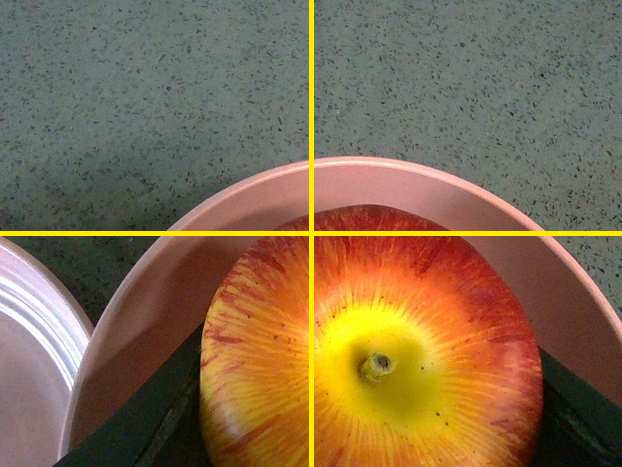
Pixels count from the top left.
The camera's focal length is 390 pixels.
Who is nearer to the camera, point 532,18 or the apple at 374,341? apple at 374,341
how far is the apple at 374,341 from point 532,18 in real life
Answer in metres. 0.250
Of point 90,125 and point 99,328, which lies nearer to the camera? point 99,328
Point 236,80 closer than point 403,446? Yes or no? no
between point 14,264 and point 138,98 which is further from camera point 138,98
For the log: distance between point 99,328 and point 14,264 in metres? 0.060
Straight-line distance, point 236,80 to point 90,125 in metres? 0.073
